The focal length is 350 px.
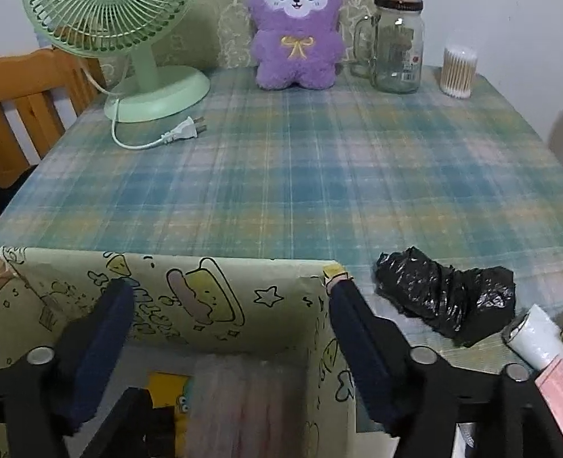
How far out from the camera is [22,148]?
661 mm

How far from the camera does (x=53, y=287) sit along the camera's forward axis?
170mm

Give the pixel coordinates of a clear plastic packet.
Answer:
[239, 430]

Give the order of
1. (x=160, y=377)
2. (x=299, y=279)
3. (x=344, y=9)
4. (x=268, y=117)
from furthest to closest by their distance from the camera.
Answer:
(x=344, y=9), (x=268, y=117), (x=160, y=377), (x=299, y=279)

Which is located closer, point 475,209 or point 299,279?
point 299,279

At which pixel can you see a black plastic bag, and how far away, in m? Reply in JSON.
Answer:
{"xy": [444, 299], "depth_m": 0.214}

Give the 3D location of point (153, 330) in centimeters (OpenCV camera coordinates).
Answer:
(-7.2, 6.0, 18.8)

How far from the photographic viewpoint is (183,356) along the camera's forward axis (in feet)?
0.66

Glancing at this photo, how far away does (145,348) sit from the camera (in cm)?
20.5

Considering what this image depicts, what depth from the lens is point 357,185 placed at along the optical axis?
0.34 meters

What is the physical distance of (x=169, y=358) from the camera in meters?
0.20

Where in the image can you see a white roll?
(537, 339)

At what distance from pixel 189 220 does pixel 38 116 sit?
0.55 metres

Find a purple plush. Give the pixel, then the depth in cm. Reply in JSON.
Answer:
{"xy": [296, 26], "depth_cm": 42.1}

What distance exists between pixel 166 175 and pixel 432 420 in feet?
1.15

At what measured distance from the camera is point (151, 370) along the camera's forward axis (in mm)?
196

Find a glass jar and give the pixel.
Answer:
(398, 44)

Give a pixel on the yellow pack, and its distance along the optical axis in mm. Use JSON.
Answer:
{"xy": [171, 390], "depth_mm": 170}

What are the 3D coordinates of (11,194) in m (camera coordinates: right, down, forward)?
(-0.670, -0.074, 0.683)

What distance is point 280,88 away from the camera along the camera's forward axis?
1.603 ft

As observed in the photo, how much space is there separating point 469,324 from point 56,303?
0.26m

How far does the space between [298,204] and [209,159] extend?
0.12 m

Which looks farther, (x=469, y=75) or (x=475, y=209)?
(x=469, y=75)
